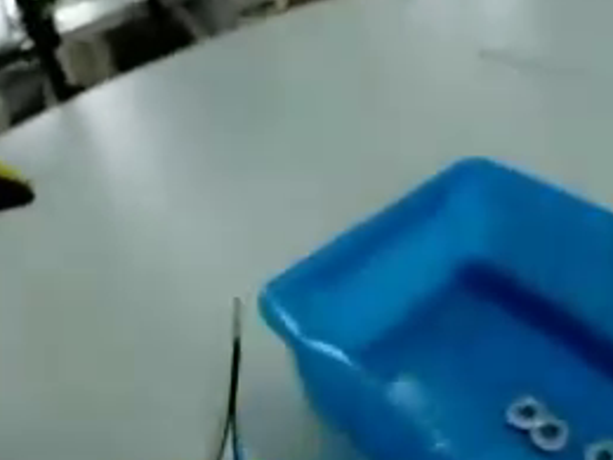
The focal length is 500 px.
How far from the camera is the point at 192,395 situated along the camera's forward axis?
0.663 ft

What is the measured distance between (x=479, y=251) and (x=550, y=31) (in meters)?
0.46

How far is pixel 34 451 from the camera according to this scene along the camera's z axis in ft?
0.60

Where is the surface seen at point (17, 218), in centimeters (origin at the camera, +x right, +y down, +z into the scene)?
(-24.8, -1.1, 37.9)

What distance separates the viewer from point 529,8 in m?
0.64

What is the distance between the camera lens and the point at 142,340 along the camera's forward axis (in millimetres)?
235

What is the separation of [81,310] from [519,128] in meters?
0.32

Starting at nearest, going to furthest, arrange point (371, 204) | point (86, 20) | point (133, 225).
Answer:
point (371, 204) < point (133, 225) < point (86, 20)

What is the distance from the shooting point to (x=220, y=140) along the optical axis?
42.2 centimetres

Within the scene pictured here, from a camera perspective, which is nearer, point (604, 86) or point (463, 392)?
point (463, 392)

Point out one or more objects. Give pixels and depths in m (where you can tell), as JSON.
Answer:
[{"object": "tweezers", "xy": [232, 383]}, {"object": "washers", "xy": [604, 458], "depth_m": 0.142}]

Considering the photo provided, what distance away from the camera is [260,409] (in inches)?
7.56

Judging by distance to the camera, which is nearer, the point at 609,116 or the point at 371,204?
the point at 371,204

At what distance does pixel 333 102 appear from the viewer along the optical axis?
0.45 meters

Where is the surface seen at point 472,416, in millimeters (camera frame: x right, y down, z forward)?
(64, 68, 170)

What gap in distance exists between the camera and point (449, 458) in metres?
0.11

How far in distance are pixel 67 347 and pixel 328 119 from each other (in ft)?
0.91

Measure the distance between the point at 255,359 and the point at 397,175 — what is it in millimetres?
163
